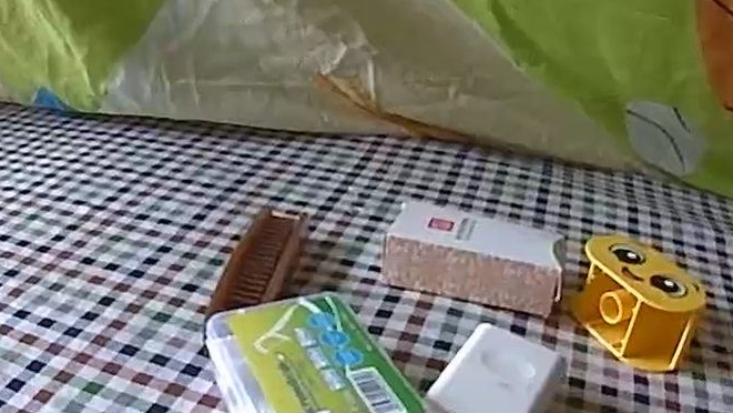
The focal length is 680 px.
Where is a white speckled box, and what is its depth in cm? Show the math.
Location: (472, 254)
Edge pixels: (383, 239), (563, 277)
Size in pixels = sqrt((563 - 383)^2 + (277 - 239)^2) = 184 px
Actual size: about 8.0 cm
Distance from the camera = focal length * actual size / size in pixels = 680 * 8.0 / 184 = 29.6 cm
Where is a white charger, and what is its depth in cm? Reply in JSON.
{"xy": [495, 396], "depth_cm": 21.3}
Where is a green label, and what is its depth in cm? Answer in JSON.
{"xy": [317, 392], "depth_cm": 20.7}
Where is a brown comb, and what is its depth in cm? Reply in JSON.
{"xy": [257, 259], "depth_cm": 29.7}
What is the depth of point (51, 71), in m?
0.454
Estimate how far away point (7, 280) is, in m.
0.301
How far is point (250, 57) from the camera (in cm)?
42.6
